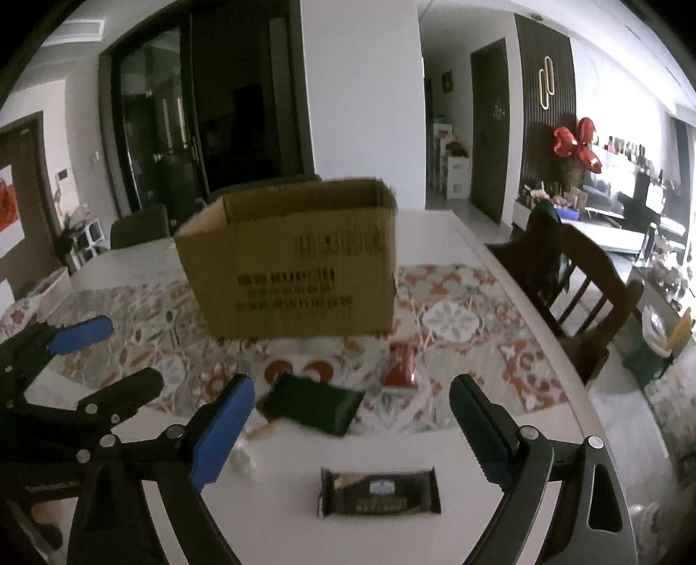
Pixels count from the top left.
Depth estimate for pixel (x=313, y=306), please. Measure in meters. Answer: 0.285 m
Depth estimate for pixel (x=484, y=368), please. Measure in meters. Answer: 0.258 m
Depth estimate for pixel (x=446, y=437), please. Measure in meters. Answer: 0.202 m
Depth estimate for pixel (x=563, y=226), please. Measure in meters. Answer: 0.435 m
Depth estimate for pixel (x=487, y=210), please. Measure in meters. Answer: 2.757 m
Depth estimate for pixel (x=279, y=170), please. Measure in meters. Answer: 1.466 m
